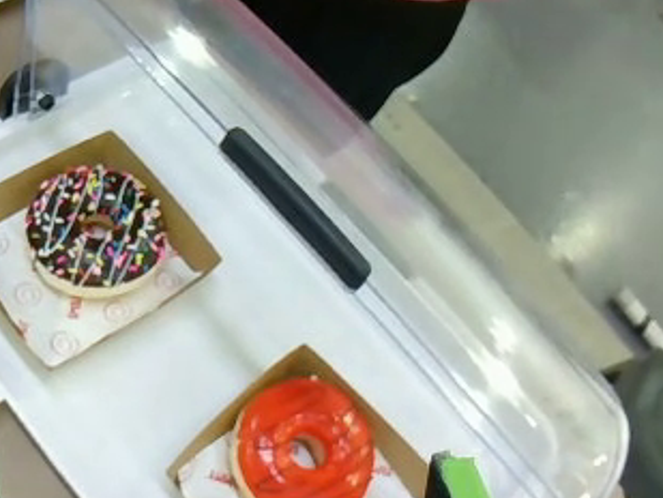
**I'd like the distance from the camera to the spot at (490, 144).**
2.18 meters

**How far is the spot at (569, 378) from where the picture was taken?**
0.38 meters

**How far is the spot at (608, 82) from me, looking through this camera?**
2.56 meters

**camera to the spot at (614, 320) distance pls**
2.03 meters

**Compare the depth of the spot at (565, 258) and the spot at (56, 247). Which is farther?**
The spot at (565, 258)

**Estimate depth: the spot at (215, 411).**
0.49 meters

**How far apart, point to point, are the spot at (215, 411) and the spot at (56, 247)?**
0.15 meters

